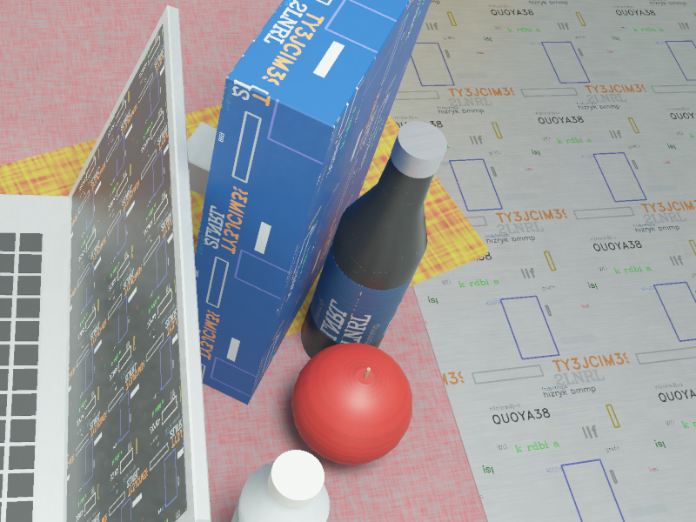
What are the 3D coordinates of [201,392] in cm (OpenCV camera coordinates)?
(-7.2, 6.5, 50.9)

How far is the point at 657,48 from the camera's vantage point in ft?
8.361

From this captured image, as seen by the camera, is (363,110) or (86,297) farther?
(86,297)

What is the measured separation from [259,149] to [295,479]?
0.606 ft

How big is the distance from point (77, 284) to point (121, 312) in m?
0.115

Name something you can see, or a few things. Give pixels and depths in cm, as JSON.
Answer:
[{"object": "box", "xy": [290, 170], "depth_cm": 54.0}]

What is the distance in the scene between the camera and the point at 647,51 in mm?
2532

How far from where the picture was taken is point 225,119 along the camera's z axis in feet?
1.742

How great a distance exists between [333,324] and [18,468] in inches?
9.02

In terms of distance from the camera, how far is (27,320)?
0.730m

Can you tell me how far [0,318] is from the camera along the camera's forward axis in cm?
72.6

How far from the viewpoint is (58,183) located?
2.683 ft

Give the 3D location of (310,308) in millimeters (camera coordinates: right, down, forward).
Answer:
(-28, 35, 758)

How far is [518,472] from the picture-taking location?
1.792 m

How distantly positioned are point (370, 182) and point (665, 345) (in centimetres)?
130.3

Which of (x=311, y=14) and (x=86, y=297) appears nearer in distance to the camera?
(x=311, y=14)

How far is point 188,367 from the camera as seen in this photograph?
0.514 m

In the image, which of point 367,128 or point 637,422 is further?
point 637,422
